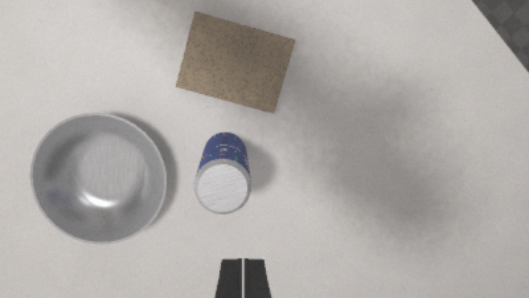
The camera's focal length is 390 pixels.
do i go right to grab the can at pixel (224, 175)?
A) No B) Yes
A) No
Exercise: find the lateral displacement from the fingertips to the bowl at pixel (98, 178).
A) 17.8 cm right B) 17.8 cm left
B) 17.8 cm left
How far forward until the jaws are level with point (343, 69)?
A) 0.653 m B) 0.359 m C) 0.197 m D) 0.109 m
B) 0.359 m
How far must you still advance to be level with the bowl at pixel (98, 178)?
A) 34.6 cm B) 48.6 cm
A) 34.6 cm
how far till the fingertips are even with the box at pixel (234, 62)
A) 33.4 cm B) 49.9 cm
A) 33.4 cm
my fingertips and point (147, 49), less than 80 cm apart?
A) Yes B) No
A) Yes
